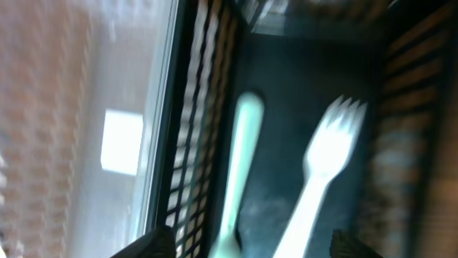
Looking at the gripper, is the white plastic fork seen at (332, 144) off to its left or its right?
right

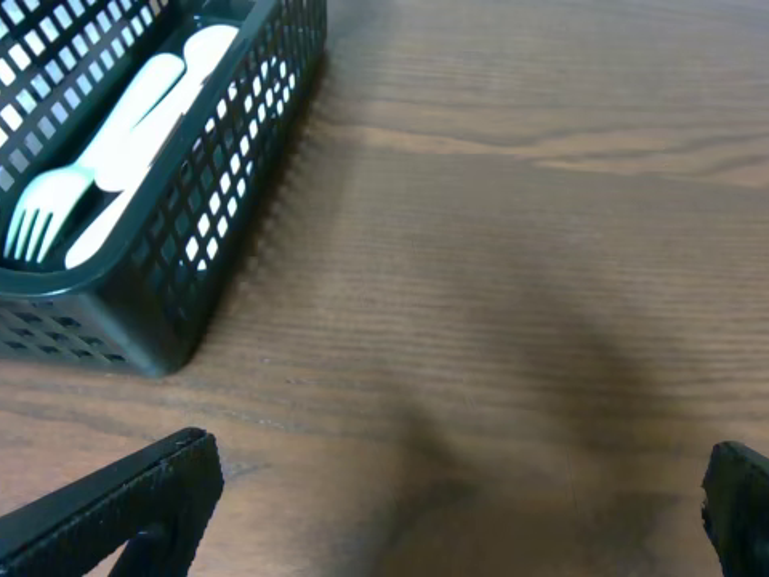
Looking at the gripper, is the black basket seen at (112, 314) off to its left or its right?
left

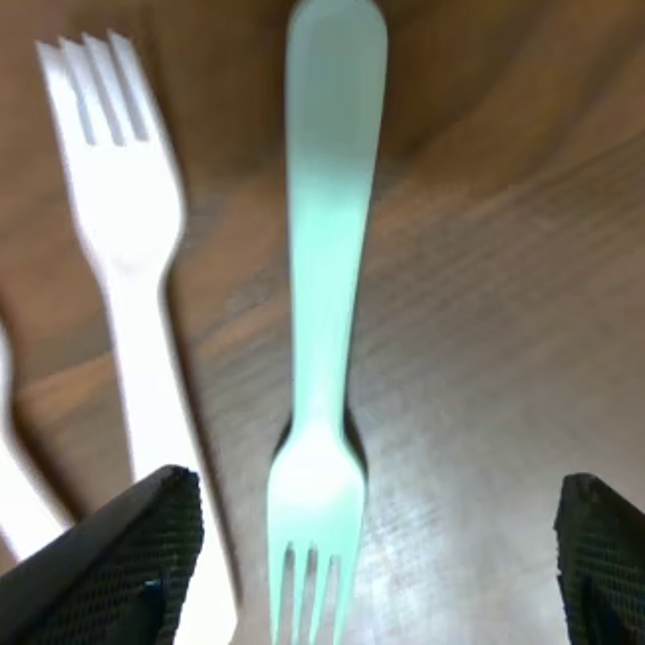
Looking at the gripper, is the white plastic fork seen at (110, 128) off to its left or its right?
left

